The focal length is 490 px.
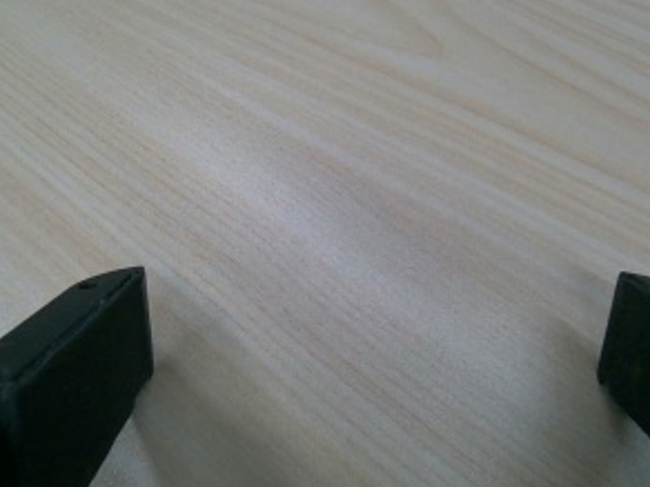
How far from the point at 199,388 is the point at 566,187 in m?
0.098

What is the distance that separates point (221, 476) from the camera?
0.292 feet

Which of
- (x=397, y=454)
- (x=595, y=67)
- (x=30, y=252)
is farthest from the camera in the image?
(x=595, y=67)

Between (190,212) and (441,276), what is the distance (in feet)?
0.200

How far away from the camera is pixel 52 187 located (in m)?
0.120

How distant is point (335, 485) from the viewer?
8.8cm

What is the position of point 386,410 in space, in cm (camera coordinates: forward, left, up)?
(9.5, -1.2, -3.3)

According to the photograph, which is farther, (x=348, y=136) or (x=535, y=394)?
(x=348, y=136)

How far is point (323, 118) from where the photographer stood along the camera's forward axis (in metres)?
0.130

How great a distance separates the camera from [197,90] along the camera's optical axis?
136 mm

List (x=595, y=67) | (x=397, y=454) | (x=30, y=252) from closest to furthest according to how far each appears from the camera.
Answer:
(x=397, y=454) < (x=30, y=252) < (x=595, y=67)

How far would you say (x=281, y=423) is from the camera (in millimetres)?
94

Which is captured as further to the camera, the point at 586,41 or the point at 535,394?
the point at 586,41

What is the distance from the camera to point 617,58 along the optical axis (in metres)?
0.141

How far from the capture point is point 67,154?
0.125 metres

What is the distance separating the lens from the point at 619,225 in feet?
0.376

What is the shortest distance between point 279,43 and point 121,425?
0.114 meters

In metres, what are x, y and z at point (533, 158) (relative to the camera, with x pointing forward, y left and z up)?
(0.124, -0.053, 0.022)

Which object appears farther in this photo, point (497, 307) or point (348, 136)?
point (348, 136)

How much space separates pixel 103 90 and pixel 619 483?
15.4cm

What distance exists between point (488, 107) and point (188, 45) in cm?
8.9

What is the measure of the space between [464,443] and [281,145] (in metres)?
0.082

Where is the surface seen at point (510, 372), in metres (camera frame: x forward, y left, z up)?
(0.098, -0.038, -0.026)
